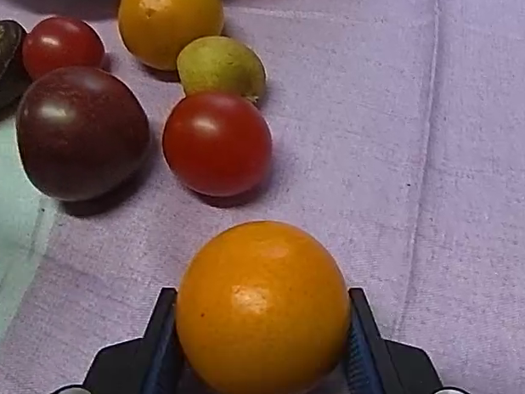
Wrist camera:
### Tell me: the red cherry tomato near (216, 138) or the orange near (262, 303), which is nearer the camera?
Should be the orange.

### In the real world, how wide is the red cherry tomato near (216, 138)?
Probably around 2.9 cm.

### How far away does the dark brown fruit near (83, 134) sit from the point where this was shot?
Close to 13.4 cm.

